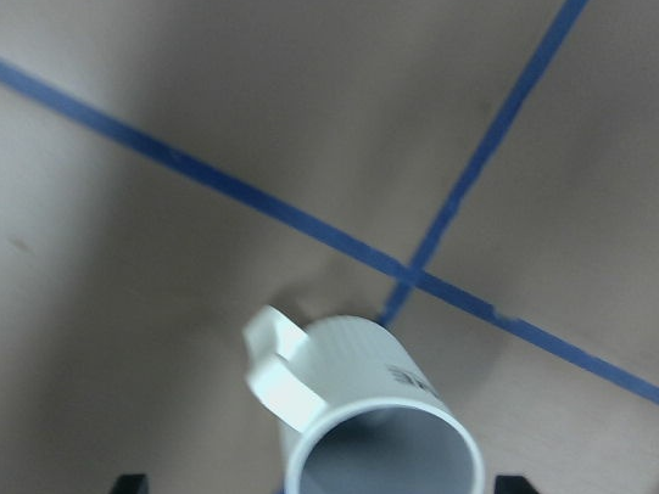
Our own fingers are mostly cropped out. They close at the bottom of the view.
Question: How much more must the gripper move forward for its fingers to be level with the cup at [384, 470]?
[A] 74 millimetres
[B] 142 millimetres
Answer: [B] 142 millimetres

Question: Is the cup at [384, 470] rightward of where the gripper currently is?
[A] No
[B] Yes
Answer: [B] Yes

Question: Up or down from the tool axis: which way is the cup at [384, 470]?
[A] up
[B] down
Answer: [B] down

